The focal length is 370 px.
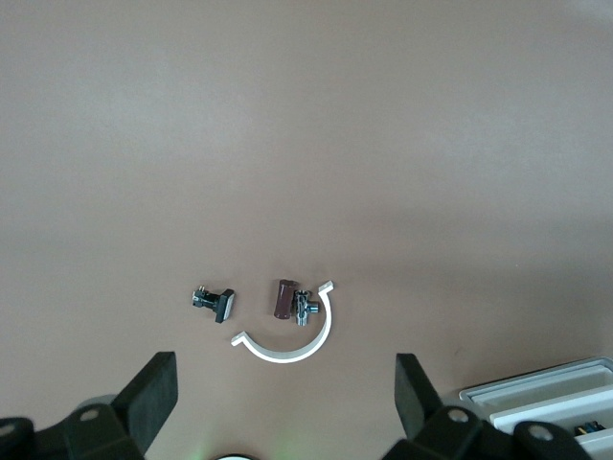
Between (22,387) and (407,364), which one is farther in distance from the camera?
(22,387)

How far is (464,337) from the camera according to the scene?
2.184 feet

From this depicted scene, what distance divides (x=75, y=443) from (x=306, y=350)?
573mm

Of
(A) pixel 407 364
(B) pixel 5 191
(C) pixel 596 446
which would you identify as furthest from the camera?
(B) pixel 5 191

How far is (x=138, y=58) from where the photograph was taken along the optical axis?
21.73 inches

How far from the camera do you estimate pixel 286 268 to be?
0.626m

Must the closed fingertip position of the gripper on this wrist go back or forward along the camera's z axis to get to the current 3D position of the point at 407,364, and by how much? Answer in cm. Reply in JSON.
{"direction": "back", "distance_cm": 2.5}

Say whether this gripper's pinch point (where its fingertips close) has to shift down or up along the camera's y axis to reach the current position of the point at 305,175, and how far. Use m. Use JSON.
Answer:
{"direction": "up", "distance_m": 0.156}

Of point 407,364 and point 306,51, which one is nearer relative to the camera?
point 407,364

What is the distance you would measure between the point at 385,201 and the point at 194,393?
1.567 feet

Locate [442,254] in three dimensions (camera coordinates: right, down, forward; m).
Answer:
(0.228, 0.035, 0.633)

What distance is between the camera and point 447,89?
22.84 inches

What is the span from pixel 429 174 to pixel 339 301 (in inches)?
10.22

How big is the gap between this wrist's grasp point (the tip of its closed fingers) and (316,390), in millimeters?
556

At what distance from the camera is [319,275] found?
2.070 feet

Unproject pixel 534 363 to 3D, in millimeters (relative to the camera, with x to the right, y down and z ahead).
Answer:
(418, 240, 683)

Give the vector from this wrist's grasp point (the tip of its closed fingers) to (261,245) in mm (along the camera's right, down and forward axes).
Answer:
(-68, -43, 452)

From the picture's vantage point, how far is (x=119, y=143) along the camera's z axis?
0.575 meters

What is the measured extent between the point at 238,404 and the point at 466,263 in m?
0.481

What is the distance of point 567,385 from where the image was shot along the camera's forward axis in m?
0.663

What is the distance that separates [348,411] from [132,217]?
513mm

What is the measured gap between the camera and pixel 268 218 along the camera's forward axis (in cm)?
60.8

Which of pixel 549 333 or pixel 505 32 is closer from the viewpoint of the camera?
pixel 505 32

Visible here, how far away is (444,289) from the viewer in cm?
64.6

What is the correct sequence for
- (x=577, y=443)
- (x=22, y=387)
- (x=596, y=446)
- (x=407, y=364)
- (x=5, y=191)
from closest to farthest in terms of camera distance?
(x=577, y=443) < (x=407, y=364) < (x=596, y=446) < (x=5, y=191) < (x=22, y=387)

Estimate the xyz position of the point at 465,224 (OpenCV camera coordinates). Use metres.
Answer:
(0.262, -0.016, 0.625)

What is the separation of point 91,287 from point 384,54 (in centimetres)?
60.5
